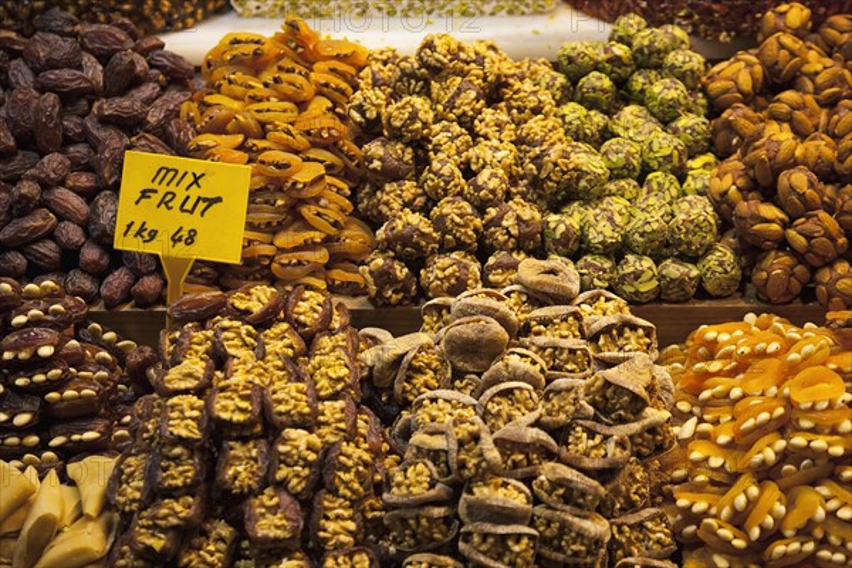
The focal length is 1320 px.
I want to know how far the yellow price sign is from the camera. A rough figure will do.
Answer:
890 millimeters.
Determine the distance from the green pistachio ball at (720, 270) to the yellow price sign at (182, 210). A rough figure will do.
Answer:
378 millimeters.
Compute the depth of the green pistachio ball at (720, 270) in camera coordinates. A rough figure will do.
Answer:
934 millimeters.
